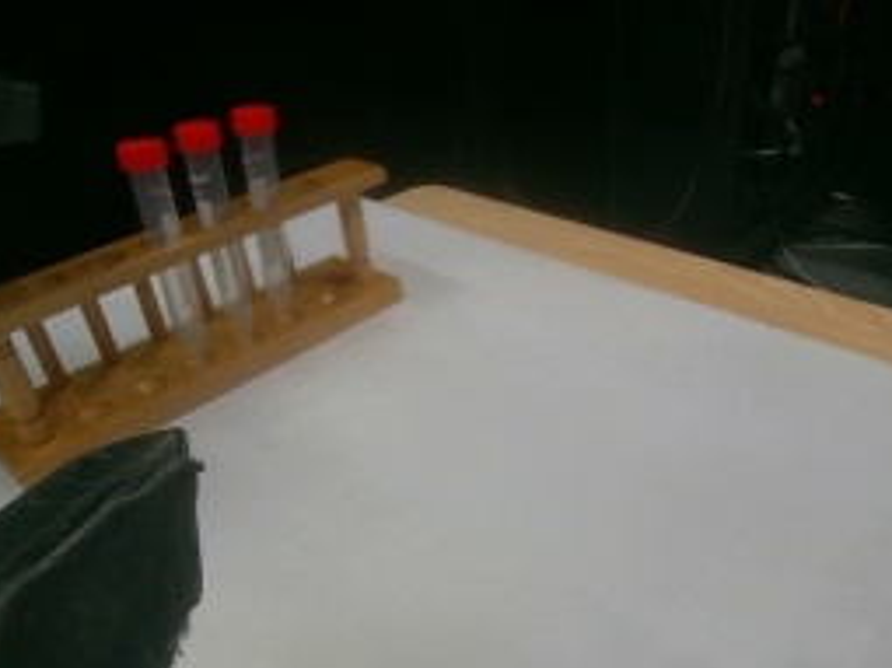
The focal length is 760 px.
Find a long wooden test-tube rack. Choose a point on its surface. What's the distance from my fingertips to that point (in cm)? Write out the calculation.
Where the fingertips would meet: pixel (548, 459), depth ≈ 11.2 cm
Long wooden test-tube rack: pixel (96, 403), depth ≈ 38.6 cm
Forward = object depth − fingertip depth = 38.6 − 11.2 = 27.4 cm
Right of the fingertips ≈ -20.9 cm
Down from the fingertips ≈ -1.2 cm
Total distance = √(forward² + right² + down²) = √(27.4² + (-20.9)² + (-1.2)²) = 34.5 cm
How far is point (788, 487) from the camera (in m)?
0.32
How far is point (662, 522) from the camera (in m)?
0.31
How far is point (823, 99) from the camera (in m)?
1.92
